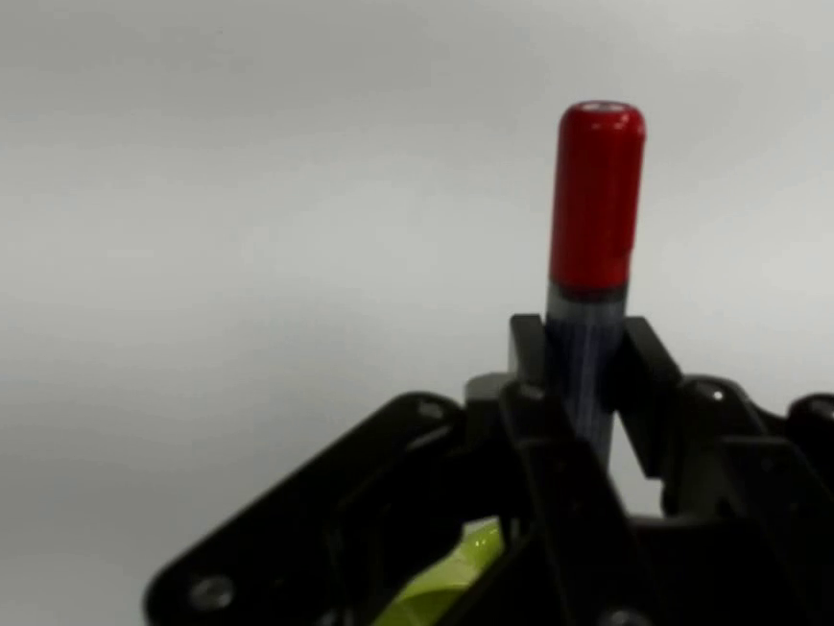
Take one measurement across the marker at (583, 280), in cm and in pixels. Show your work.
Actual size ≈ 1.7 cm
Edges: (549, 277), (626, 285)
Size in the image = √((626 - 549)² + (285 - 277)²) = 77 px
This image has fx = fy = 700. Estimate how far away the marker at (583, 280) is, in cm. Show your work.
Depth = focal length × actual size / size in the image = 700 × 1.7 / 77 = 15.5 cm
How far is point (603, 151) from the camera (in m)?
0.143
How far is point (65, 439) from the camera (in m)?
0.278
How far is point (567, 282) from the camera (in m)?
0.155
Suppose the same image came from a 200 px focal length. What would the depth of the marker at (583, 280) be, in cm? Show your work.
Depth = focal length × actual size / size in the image = 200 × 1.7 / 77 = 4.4 cm
